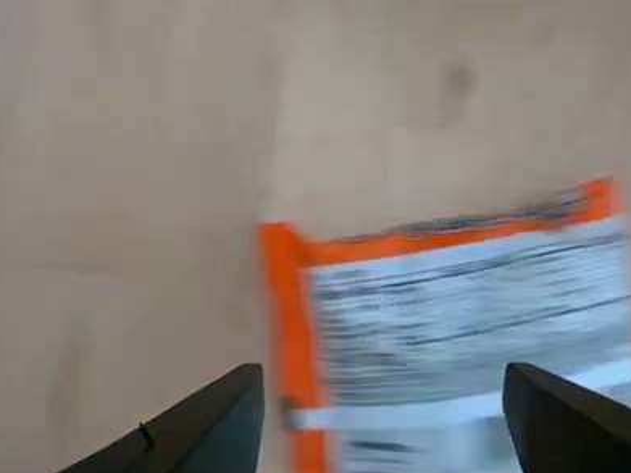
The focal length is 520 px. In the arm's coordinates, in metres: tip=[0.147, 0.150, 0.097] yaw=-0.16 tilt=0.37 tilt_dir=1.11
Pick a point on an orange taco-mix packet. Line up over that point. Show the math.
Orange taco-mix packet: pixel (367, 401)
Where the gripper would land: (335, 344)
Gap right in the picture ≈ 0.011 m
Gap up in the picture ≈ -0.020 m
Picture right, in the arm's axes = (cos(yaw), sin(yaw)) = (cos(-0.16), sin(-0.16)) = (0.987, -0.159)
Picture up, in the arm's axes = (-sin(yaw), cos(yaw)) = (0.159, 0.987)
Move = gap right × picture right + gap up × picture up = 0.011 × (0.987, -0.159) + (-0.020) × (0.159, 0.987) = (0.008, -0.021) m
New position = tip + move = (0.147, 0.150) + (0.008, -0.021) = (0.155, 0.129) m
Length of the move = √(0.008² + (-0.021)²) = 0.022 m
Lined up to begin with (within 0.02 m)? 0.022 ≥ 0.02, so no
